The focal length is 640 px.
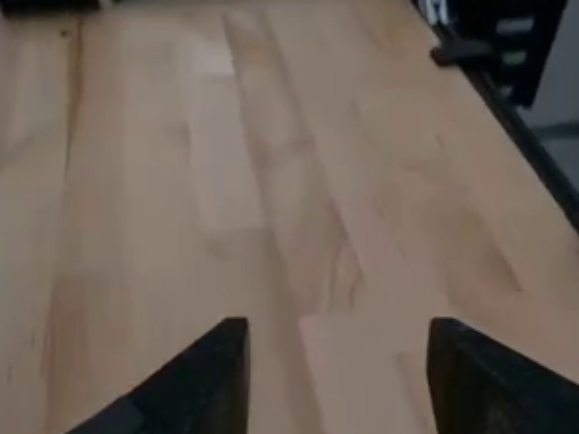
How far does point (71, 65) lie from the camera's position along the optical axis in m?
0.565

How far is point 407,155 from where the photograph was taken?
473 mm

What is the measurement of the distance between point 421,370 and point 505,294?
3.12 inches

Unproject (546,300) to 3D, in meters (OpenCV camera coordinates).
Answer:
(0.153, 0.049, 0.373)

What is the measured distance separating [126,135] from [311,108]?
0.148 metres

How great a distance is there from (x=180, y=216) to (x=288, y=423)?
0.168 metres

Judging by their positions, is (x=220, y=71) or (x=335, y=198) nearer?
(x=335, y=198)

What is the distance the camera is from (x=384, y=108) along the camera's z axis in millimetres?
516

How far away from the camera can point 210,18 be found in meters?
0.627

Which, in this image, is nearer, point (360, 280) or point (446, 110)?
point (360, 280)

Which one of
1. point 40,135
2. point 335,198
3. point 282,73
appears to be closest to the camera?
point 335,198

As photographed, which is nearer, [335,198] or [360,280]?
[360,280]

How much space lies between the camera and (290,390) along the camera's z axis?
328 millimetres

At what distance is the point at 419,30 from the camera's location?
612 mm

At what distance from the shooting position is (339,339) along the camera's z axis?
35.2cm

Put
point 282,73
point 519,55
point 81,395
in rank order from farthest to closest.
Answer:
point 519,55, point 282,73, point 81,395

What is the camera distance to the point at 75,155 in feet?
1.547

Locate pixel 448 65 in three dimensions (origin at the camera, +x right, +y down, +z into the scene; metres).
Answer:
(0.141, -0.133, 0.563)

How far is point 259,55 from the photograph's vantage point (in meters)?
0.577

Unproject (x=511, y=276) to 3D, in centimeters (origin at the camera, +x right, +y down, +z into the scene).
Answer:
(13.6, 3.7, 38.5)

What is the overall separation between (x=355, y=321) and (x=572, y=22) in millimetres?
2456

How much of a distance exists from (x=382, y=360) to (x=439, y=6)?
1.355ft

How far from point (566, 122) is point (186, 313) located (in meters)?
1.882
